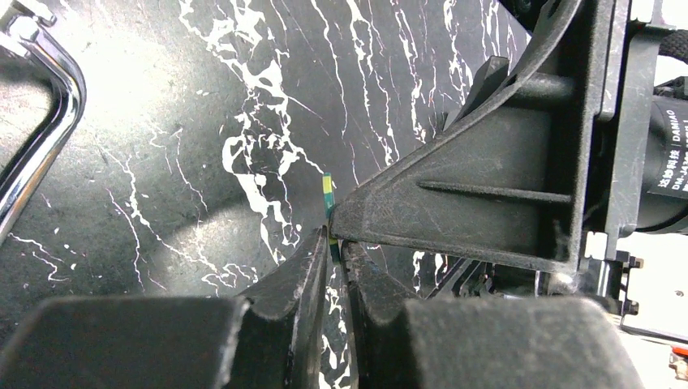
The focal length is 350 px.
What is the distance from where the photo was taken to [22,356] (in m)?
0.031

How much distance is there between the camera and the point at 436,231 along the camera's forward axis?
126 millimetres

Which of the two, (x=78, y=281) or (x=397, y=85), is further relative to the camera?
(x=397, y=85)

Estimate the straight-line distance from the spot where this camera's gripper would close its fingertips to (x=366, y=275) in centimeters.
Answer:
5.4

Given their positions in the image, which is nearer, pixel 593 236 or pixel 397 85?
pixel 593 236

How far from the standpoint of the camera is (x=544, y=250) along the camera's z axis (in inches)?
4.69

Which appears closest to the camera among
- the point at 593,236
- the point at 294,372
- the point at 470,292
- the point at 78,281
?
the point at 294,372

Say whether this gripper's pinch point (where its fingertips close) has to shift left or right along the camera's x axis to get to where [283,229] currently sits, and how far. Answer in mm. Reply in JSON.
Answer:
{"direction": "left", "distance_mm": 32}

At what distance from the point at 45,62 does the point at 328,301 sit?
20.8cm

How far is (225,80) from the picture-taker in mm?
193

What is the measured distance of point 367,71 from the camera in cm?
27.7

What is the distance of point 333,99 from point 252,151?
7.8 centimetres

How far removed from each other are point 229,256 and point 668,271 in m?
0.410

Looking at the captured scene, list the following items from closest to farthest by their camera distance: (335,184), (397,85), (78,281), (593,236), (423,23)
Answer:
(593,236)
(78,281)
(335,184)
(397,85)
(423,23)

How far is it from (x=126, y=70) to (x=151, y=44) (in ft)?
0.059

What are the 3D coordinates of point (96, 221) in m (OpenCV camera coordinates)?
(-0.107, 0.011, 0.154)

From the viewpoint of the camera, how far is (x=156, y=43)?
0.549ft

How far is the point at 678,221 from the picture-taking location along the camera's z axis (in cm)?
14.0

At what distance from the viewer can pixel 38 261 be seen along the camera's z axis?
0.460 feet

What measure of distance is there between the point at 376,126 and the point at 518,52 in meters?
0.356

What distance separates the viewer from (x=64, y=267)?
0.480ft

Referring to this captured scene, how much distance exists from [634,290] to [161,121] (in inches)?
17.31

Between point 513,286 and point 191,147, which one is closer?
point 191,147

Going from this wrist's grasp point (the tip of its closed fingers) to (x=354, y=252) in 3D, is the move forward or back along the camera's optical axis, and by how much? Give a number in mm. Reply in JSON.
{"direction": "back", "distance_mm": 32}

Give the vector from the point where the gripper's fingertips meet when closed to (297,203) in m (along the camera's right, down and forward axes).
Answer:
(-0.024, -0.014, 0.084)

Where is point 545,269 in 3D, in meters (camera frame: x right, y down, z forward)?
(0.066, 0.023, 0.111)

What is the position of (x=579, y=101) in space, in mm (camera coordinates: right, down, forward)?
(79, -32, 114)
